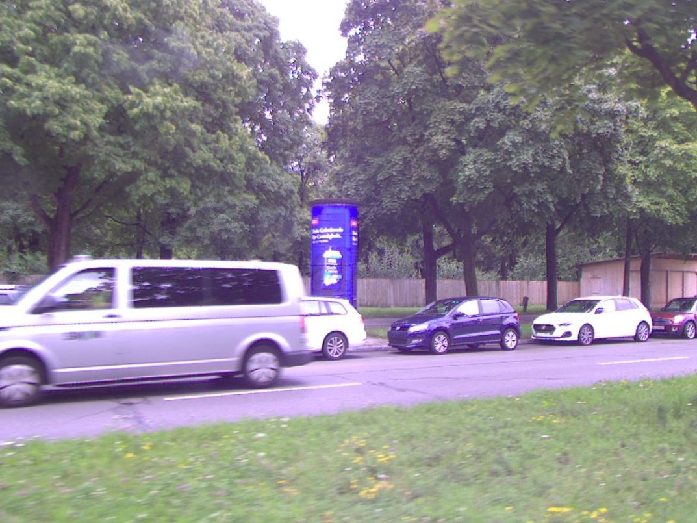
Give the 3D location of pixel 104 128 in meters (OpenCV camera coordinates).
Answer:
(-6.59, -3.43, 17.52)

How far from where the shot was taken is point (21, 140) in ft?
56.6

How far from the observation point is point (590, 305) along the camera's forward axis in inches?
776

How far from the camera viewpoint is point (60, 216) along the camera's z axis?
2130 cm

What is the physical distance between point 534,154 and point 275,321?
420 inches

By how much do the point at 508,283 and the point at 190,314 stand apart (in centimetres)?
3989

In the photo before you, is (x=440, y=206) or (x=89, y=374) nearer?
(x=89, y=374)

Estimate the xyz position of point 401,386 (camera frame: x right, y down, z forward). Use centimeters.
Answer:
(80, 180, 949)

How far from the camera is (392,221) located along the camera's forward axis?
2547cm

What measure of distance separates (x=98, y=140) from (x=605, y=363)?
13301mm

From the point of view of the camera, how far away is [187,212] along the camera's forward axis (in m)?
38.0

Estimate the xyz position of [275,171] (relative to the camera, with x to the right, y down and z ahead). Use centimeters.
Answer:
(-463, -541, 4060)

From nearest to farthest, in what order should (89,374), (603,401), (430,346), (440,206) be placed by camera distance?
(603,401)
(89,374)
(430,346)
(440,206)

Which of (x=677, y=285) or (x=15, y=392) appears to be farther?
(x=677, y=285)

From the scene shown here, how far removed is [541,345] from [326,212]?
22.9 feet

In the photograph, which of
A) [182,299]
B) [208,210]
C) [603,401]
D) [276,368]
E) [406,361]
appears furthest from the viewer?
[208,210]

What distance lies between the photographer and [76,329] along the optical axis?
28.4 ft

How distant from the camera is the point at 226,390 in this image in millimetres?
9348

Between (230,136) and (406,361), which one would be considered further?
(230,136)

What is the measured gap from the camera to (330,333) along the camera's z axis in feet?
34.7

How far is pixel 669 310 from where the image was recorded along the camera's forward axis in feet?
72.6

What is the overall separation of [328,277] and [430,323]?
6.02 meters

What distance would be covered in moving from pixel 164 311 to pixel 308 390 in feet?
7.76
